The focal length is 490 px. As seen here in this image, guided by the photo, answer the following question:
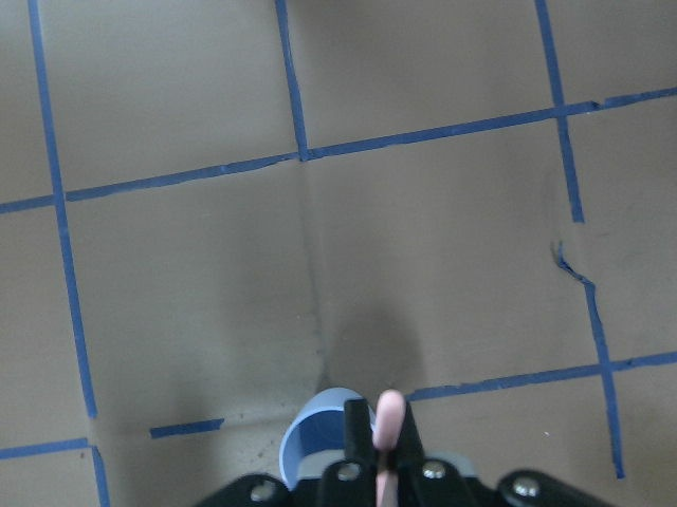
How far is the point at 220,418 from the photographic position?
466mm

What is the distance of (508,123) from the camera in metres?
0.452

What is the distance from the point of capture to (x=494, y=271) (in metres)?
0.451

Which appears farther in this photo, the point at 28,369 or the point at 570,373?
the point at 28,369

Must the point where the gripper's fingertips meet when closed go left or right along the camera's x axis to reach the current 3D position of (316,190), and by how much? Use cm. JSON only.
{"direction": "left", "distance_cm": 3.7}

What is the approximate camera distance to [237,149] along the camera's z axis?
18.43 inches

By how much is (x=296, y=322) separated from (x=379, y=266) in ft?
0.309

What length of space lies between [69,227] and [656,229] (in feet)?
1.815

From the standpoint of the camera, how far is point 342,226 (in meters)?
0.460

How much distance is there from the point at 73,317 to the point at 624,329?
0.520 meters

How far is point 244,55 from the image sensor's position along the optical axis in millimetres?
469

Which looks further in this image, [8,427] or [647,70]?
[8,427]

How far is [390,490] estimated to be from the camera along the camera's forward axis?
13.2 cm

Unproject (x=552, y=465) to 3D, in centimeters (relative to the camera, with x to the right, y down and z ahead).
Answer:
(19.0, 19.7, 44.5)

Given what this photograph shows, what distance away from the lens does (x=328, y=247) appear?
0.461 meters

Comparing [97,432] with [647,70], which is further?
[97,432]

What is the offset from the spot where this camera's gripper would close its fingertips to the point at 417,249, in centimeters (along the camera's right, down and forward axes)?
(5.7, -6.0, 29.6)

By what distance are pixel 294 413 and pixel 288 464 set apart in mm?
97

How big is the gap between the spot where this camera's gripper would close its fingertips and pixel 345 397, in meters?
0.251

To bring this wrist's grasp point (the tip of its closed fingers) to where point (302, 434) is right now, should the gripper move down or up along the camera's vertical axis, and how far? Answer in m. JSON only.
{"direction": "down", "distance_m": 0.092}

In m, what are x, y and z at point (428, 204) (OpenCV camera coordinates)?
(0.078, -0.043, 0.455)

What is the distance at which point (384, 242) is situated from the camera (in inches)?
18.01

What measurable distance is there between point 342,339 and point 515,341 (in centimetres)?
16.0

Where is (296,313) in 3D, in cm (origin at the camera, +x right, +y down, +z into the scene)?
(-4.5, 6.0, 46.2)

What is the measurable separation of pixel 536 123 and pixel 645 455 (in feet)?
1.046
